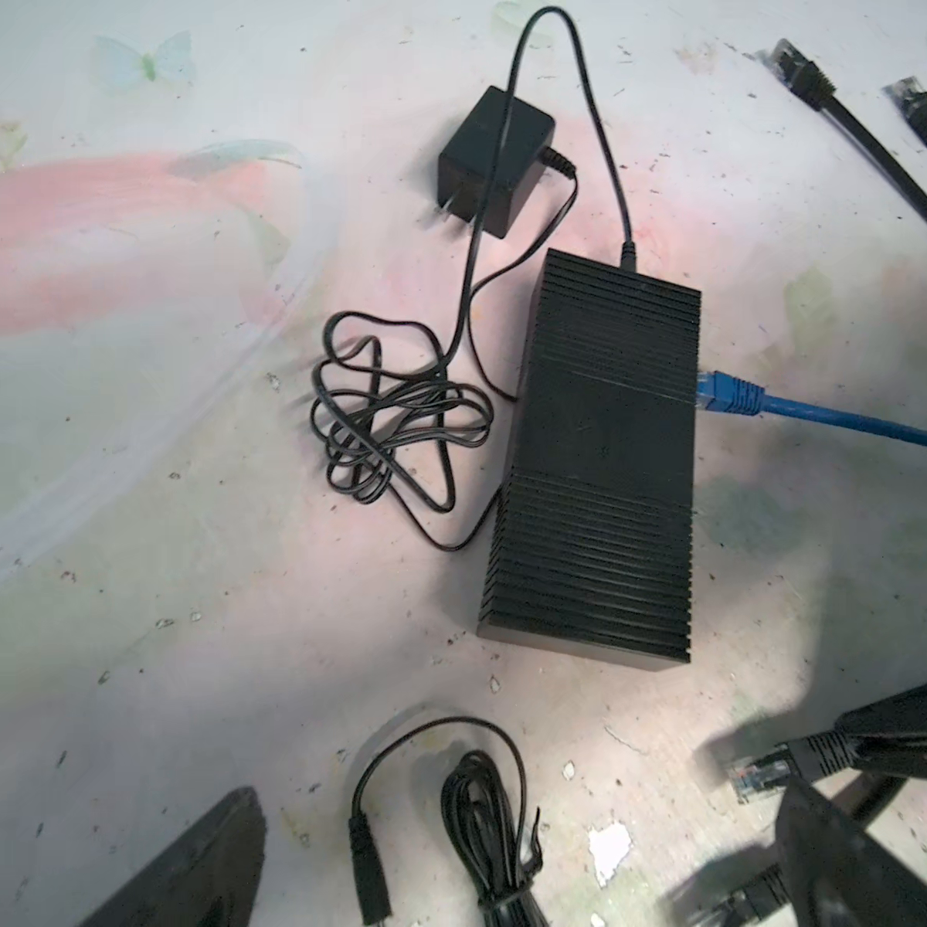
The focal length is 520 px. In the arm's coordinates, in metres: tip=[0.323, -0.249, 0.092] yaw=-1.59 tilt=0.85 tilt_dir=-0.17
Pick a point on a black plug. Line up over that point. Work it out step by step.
Black plug: pixel (466, 156)
Where the gripper would land: (470, 773)
Error right in the picture ≈ -0.009 m
Error up in the picture ≈ 0.223 m
Picture right, in the arm's axes = (cos(yaw), sin(yaw)) = (cos(-1.59), sin(-1.59)) = (-0.019, -1.000)
Picture up, in the arm's axes = (-sin(yaw), cos(yaw)) = (1.000, -0.019)
Move = error right × picture right + error up × picture up = -0.009 × (-0.019, -1.000) + 0.223 × (1.000, -0.019) = (0.223, 0.005) m
Goal = tip + move = (0.323, -0.249) + (0.223, 0.005) = (0.546, -0.244) m
Length of the move = √(0.223² + 0.005²) = 0.223 m
Lined up already (within 0.02 m)? 0.223 ≥ 0.02, so no
